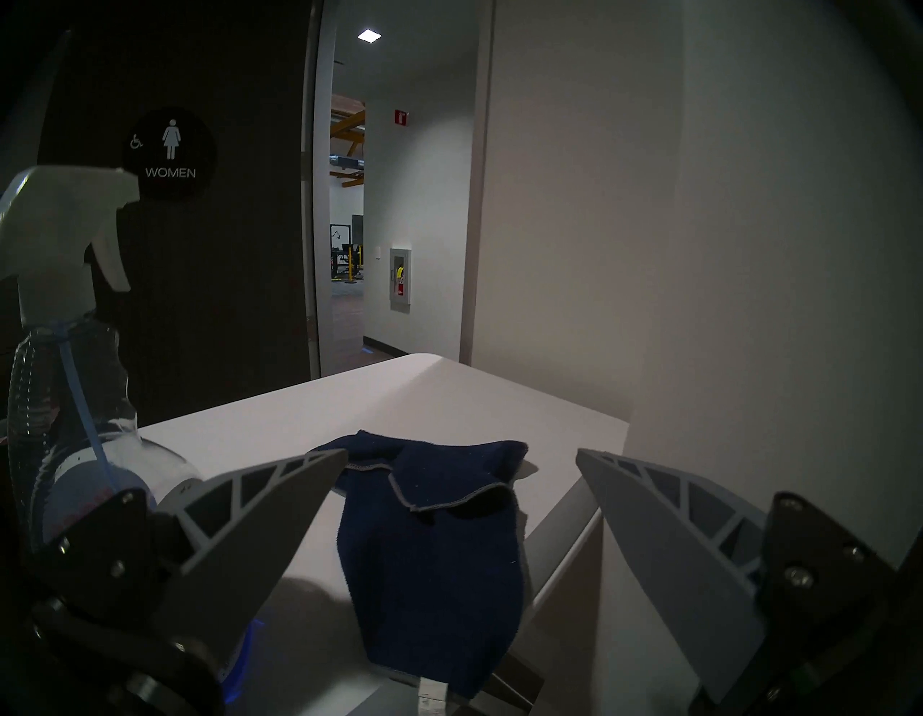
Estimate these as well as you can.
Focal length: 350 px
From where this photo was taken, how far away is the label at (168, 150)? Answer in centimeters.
about 85.5 centimeters
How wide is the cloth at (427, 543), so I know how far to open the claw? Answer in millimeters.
about 134 millimeters
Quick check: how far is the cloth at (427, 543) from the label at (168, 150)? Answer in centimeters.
about 129.4 centimeters
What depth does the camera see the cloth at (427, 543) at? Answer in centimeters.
about 25.8 centimeters
